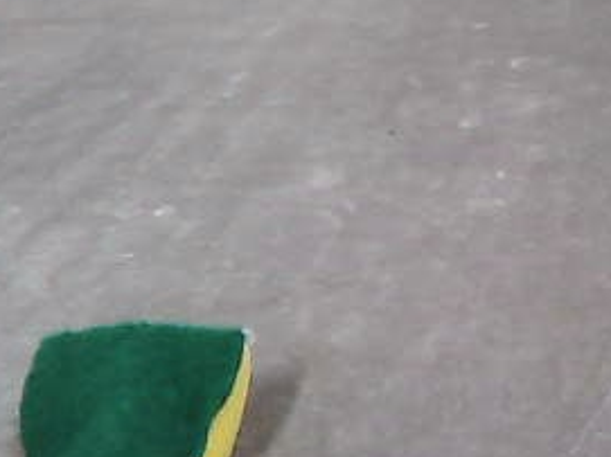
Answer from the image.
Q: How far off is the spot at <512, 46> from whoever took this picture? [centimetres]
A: 61.4 centimetres.
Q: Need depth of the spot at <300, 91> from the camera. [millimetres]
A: 601 millimetres.
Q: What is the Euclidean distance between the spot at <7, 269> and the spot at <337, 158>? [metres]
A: 0.161 metres.
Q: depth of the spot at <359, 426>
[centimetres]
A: 33.1 centimetres.
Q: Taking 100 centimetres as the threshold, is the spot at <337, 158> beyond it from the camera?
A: No.
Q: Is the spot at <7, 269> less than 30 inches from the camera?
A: Yes.
